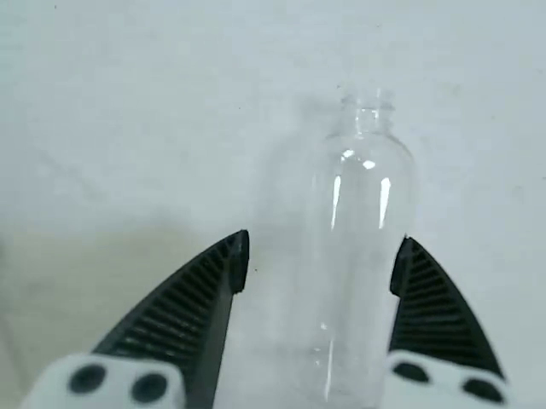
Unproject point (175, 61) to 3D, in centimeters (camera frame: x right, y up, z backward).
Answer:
(-4.6, 6.1, -16.5)

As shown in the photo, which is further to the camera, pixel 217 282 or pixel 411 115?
pixel 411 115

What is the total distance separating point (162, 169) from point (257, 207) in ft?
0.145

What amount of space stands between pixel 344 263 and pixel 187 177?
81 mm

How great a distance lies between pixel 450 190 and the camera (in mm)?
184

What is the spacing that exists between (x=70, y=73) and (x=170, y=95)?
1.60 inches

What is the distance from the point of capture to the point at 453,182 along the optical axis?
0.604 ft

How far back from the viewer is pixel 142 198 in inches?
6.52

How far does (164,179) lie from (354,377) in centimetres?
12.6

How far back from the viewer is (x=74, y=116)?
0.526 feet

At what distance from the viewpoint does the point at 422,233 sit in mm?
182

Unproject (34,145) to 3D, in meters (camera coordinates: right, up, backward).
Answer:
(-0.102, 0.024, -0.158)

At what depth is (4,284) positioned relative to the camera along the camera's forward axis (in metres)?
0.158

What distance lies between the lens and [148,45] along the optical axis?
163mm

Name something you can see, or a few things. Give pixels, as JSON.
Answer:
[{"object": "clear bottle", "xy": [363, 221]}]

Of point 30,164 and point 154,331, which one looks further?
point 30,164

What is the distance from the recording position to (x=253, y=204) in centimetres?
17.3
